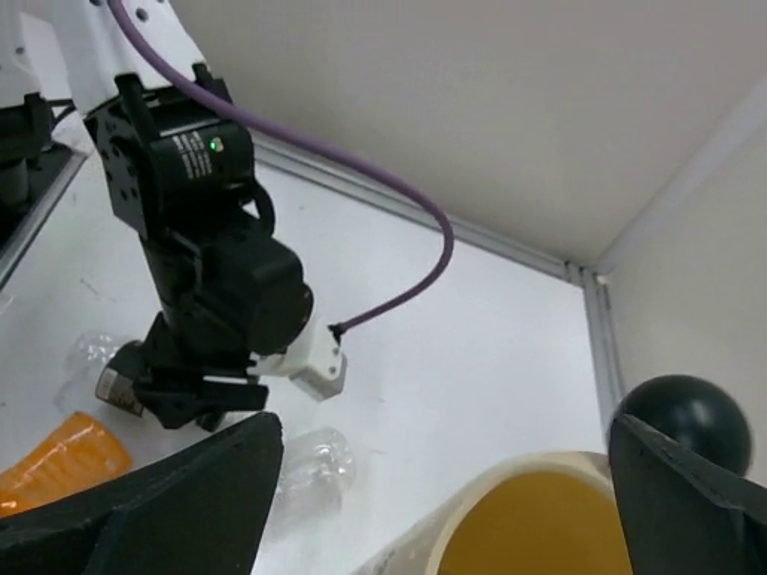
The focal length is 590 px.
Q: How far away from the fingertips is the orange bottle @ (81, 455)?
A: 16.8in
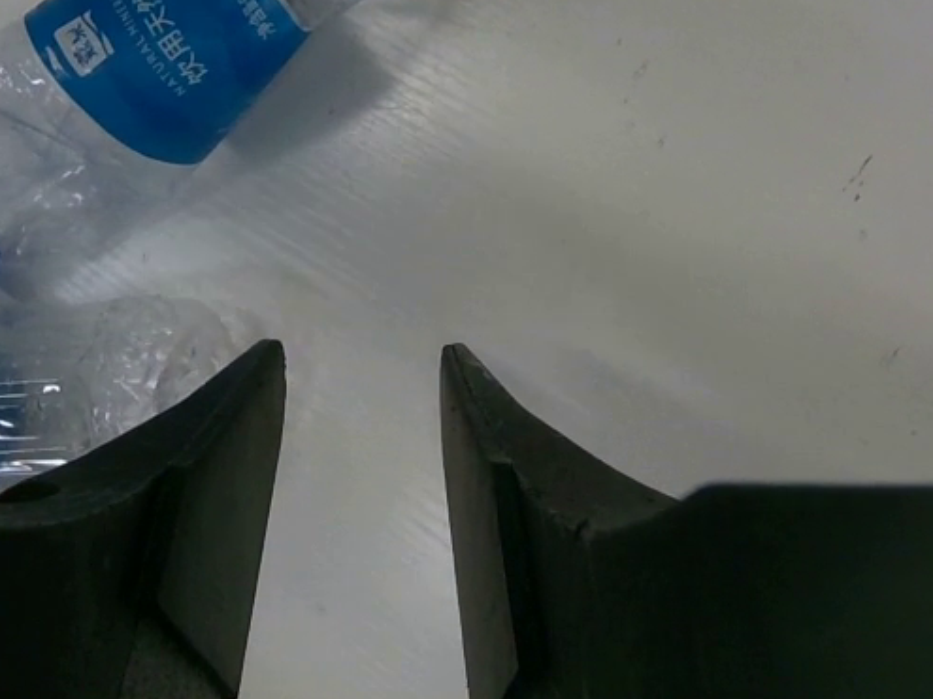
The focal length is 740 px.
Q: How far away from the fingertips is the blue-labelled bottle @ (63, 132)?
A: 4.8in
